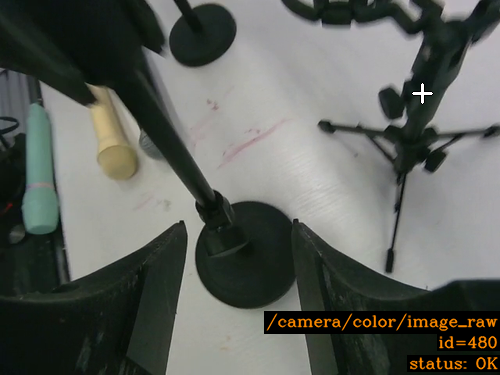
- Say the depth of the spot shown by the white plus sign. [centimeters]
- 17.9 centimetres
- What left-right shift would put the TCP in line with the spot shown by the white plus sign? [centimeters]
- Right 10.7 centimetres
